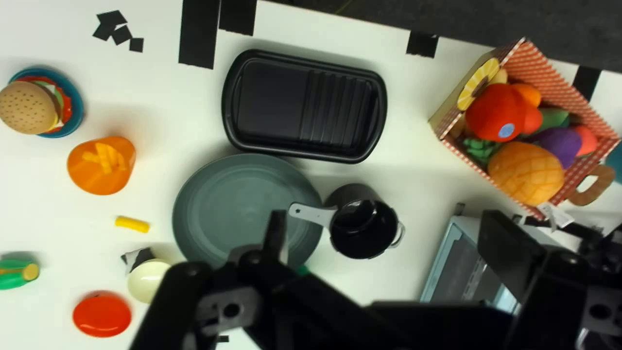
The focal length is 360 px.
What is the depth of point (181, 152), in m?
0.57
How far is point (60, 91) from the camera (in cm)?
49.2
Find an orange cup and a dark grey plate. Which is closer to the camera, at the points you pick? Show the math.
Orange cup: at (87, 172), depth ~ 50.3 cm
Dark grey plate: at (228, 203), depth ~ 61.6 cm
Comparison: 50.3 < 61.6
Closer to the camera: orange cup
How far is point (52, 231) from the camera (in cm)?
58.7
